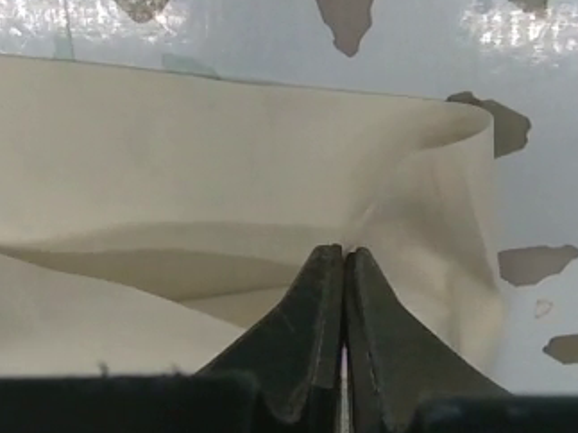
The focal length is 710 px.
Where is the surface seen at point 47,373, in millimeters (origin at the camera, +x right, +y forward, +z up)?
(-60, 185, -39)

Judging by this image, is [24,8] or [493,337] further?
[493,337]

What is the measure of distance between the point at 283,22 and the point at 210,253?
0.194 feet

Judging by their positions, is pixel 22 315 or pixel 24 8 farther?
pixel 22 315

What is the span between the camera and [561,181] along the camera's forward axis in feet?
0.495

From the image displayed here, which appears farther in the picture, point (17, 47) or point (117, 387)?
point (17, 47)

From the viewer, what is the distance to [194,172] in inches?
6.25

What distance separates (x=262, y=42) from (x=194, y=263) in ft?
0.190

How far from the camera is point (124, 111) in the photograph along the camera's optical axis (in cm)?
15.2

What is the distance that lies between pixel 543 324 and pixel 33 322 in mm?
127

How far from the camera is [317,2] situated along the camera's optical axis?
13.5cm

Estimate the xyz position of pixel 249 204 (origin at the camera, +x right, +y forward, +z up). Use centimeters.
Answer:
(-0.9, 16.2, 0.3)

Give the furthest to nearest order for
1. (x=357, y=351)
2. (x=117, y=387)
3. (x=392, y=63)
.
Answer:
(x=392, y=63) > (x=357, y=351) > (x=117, y=387)

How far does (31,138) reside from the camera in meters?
0.158

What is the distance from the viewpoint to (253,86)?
0.146 m

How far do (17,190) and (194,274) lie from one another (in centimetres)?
4.5

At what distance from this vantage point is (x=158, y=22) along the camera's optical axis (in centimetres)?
14.0

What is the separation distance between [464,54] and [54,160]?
0.092m

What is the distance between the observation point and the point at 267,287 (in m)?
0.174

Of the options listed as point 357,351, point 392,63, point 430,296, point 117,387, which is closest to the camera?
point 117,387

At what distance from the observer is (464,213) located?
15.4 centimetres

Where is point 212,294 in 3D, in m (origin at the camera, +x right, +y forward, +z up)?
(-0.019, 0.176, -0.019)

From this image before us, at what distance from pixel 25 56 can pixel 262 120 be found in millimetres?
50
